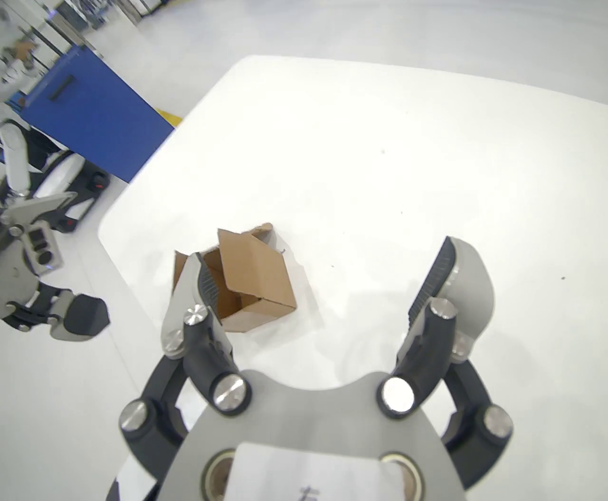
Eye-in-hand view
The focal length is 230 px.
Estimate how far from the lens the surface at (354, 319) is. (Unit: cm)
26.2cm
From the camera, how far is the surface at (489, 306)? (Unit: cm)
7.5cm
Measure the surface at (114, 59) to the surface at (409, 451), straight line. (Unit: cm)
593.9cm
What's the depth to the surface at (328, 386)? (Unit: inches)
9.6in
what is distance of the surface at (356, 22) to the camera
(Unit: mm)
1746mm
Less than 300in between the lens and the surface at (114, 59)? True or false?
True
